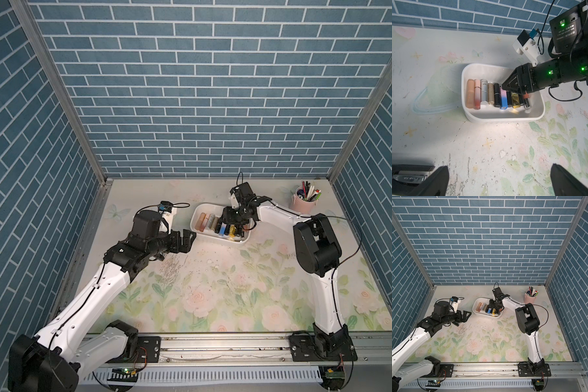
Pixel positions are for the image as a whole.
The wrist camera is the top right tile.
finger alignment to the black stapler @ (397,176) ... 7 inches left; 4 inches down.
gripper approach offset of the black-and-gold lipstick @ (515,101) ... 10 inches.
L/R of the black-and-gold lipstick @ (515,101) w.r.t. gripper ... Right.
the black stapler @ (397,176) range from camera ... 8 inches.
